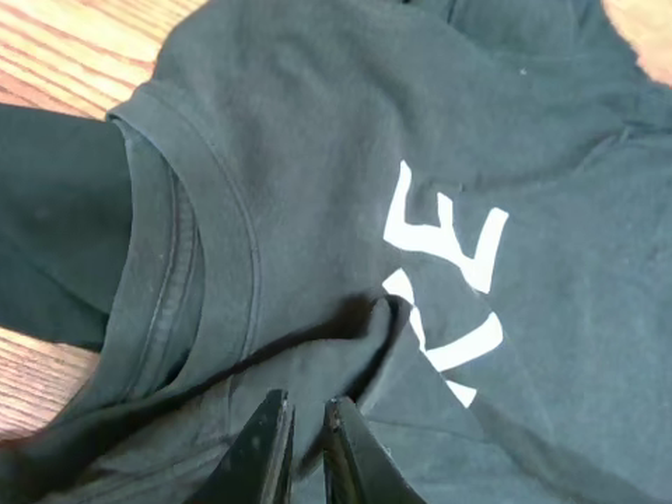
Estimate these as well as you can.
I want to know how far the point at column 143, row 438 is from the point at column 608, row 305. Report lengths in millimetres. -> Looks like 270 mm.
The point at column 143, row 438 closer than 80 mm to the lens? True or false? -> False.
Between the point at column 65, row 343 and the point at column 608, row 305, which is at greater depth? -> The point at column 608, row 305 is further.
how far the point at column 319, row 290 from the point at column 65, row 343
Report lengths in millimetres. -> Close to 116 mm.
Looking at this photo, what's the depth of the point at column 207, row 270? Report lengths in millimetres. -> That's 188 mm.
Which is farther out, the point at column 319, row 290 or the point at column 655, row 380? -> The farther one is the point at column 655, row 380.
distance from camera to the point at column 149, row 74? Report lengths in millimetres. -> Maybe 220 mm.
